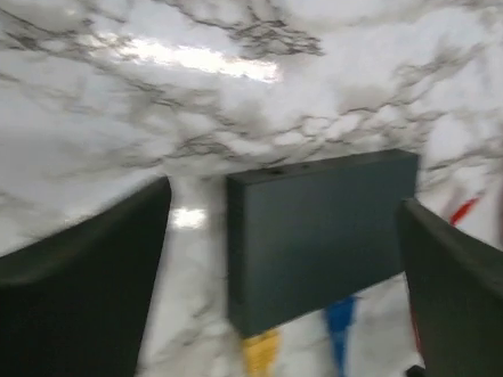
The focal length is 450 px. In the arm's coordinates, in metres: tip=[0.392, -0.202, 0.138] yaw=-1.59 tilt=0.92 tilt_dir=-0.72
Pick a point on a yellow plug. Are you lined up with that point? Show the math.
Yellow plug: pixel (260, 349)
Going straight down, the gripper lands at: (149, 151)
Offset right in the image ≈ 0.057 m
Offset up in the image ≈ -0.139 m
Image right, in the arm's axes = (cos(yaw), sin(yaw)) = (cos(-1.59), sin(-1.59)) = (-0.019, -1.000)
Image up, in the arm's axes = (-sin(yaw), cos(yaw)) = (1.000, -0.019)
Move = offset right · image right + offset up · image up = 0.057 · (-0.019, -1.000) + (-0.139) · (1.000, -0.019) = (-0.140, -0.054) m
New position = tip + move = (0.392, -0.202) + (-0.140, -0.054) = (0.252, -0.256) m
Length of the move = √((-0.140)² + (-0.054)²) = 0.150 m
Lined up (within 0.02 m)? 0.150 ≥ 0.02, so no
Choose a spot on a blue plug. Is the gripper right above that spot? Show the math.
Blue plug: pixel (341, 312)
Going straight down, the gripper lands at: (149, 151)
Offset right in the image ≈ 0.130 m
Offset up in the image ≈ -0.142 m
Image right, in the arm's axes = (cos(yaw), sin(yaw)) = (cos(-1.59), sin(-1.59)) = (-0.019, -1.000)
Image up, in the arm's axes = (-sin(yaw), cos(yaw)) = (1.000, -0.019)
Move = offset right · image right + offset up · image up = 0.130 · (-0.019, -1.000) + (-0.142) · (1.000, -0.019) = (-0.144, -0.127) m
New position = tip + move = (0.392, -0.202) + (-0.144, -0.127) = (0.248, -0.329) m
Length of the move = √((-0.144)² + (-0.127)²) = 0.192 m
Lined up (within 0.02 m)? 0.192 ≥ 0.02, so no
